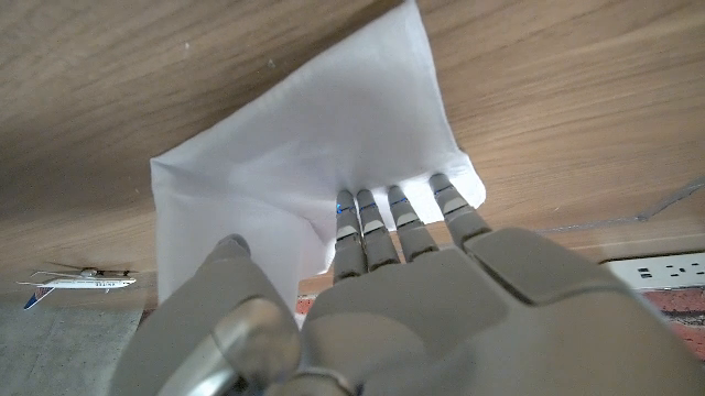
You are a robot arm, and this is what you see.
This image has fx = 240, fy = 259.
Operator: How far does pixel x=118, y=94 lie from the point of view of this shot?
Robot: 11.4cm
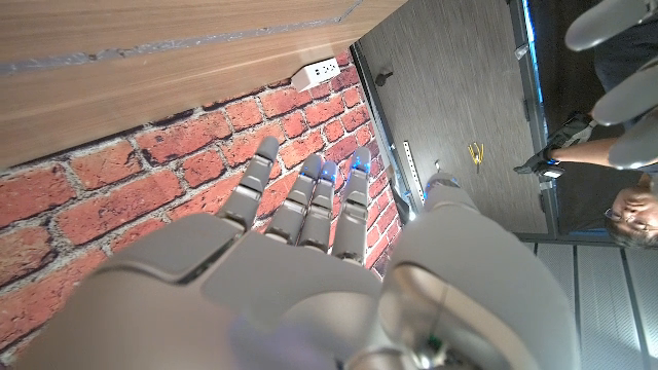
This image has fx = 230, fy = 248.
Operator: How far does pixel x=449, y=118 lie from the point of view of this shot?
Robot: 170.7cm
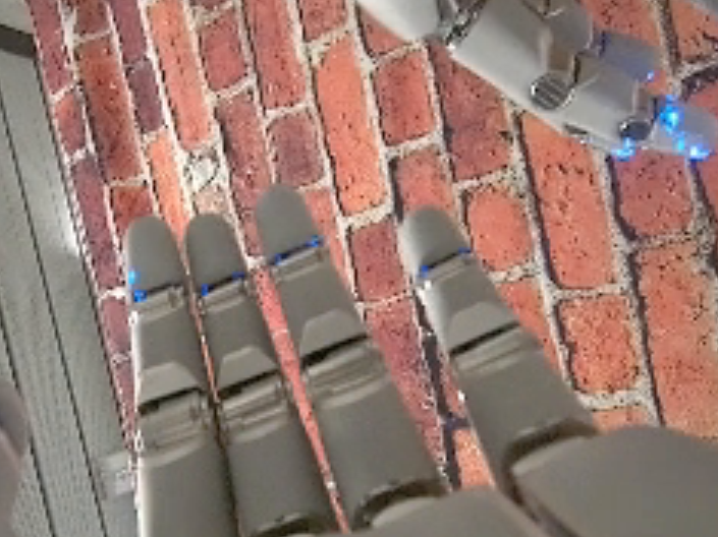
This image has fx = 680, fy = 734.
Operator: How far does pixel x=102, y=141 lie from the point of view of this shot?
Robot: 96.1cm
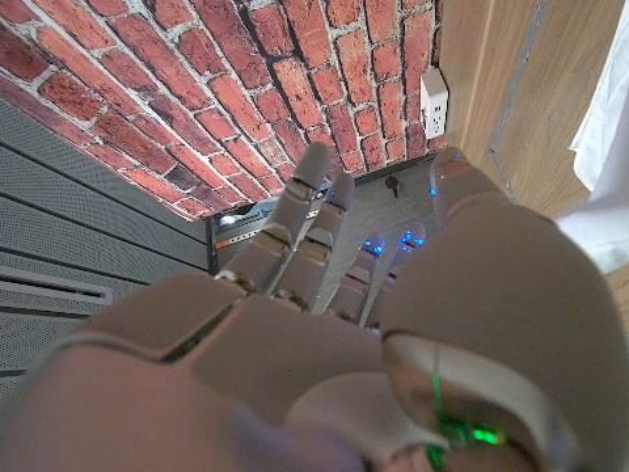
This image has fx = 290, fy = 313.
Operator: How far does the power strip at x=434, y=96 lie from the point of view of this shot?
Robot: 63.0cm
